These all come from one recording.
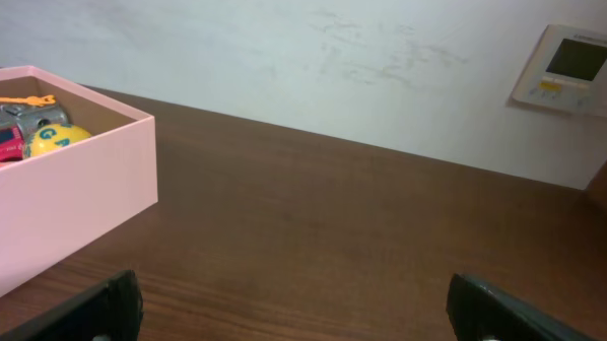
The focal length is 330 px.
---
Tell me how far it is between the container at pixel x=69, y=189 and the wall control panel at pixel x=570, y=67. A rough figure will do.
around 70 cm
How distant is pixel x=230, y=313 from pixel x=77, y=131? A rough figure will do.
around 24 cm
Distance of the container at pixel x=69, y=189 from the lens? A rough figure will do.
around 26 cm
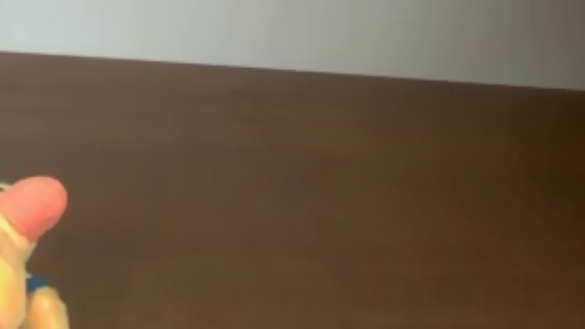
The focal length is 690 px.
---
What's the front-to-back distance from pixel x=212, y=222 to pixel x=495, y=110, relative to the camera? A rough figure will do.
around 23 cm
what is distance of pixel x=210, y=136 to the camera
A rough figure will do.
around 51 cm
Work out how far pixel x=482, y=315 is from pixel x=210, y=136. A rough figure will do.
around 23 cm
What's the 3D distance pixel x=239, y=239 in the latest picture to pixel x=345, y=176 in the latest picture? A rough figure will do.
around 12 cm
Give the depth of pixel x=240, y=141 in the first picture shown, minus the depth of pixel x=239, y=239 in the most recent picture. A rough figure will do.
12 cm
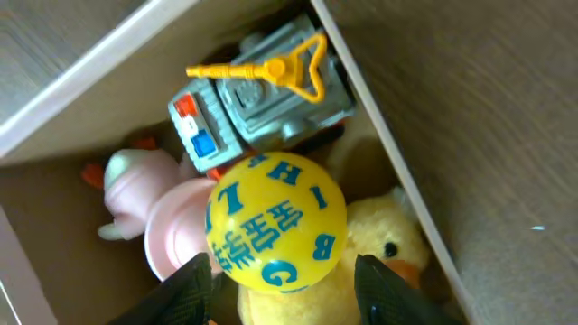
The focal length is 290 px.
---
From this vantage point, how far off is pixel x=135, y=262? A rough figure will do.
around 20 cm
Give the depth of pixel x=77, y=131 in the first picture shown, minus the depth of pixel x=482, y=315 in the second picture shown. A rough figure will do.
-6 cm
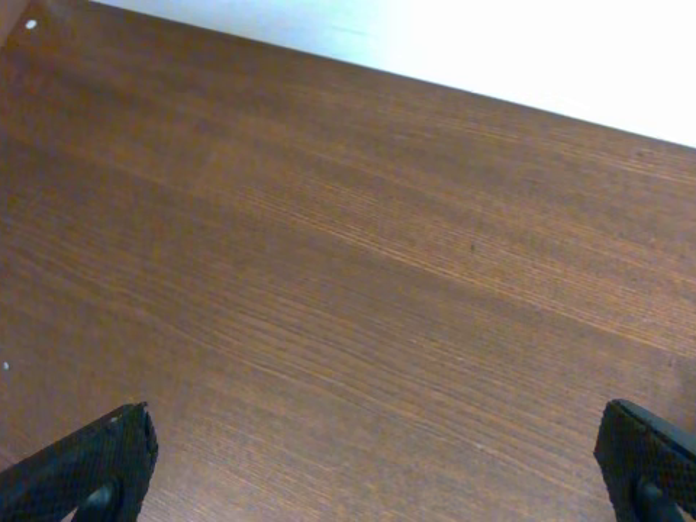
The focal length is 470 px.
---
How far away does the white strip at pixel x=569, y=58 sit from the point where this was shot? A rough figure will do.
around 30 cm
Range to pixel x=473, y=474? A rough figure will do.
around 30 cm
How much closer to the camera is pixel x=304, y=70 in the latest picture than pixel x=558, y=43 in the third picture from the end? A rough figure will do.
28 cm
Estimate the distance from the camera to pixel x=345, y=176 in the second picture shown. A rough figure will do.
around 50 cm
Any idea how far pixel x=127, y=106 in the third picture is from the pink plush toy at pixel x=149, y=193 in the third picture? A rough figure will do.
around 5 cm
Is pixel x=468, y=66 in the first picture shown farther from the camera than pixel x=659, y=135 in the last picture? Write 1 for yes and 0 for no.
1
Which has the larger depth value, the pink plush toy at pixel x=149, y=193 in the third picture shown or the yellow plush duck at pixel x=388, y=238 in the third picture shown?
the pink plush toy
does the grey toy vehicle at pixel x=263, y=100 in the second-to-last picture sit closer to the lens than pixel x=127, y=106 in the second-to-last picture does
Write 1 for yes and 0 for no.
1
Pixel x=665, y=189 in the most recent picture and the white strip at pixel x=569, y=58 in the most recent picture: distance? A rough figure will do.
around 12 cm
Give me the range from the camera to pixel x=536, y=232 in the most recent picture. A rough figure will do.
around 33 cm
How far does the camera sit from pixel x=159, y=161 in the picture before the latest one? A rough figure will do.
around 19 cm
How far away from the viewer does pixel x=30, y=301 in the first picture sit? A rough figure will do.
around 24 cm
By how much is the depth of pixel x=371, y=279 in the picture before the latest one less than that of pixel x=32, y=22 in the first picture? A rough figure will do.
48 cm
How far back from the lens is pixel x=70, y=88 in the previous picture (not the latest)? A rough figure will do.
around 12 cm
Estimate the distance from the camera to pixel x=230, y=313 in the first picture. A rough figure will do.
around 27 cm
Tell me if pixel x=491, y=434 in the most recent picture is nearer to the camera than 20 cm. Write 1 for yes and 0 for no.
0
